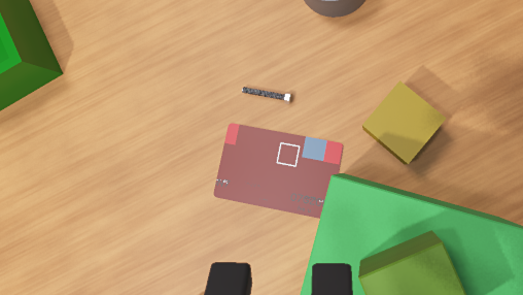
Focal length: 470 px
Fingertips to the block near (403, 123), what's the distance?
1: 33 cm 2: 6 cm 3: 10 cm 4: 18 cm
4
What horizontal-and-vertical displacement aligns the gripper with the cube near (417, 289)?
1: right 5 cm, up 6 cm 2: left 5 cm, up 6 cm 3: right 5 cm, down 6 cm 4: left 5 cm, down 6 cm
3
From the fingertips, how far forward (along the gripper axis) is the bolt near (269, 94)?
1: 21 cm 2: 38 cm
1
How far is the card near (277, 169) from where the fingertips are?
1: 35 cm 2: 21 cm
2
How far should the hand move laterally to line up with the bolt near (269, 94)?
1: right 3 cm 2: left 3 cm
2
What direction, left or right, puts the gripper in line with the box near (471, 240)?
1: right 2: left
1
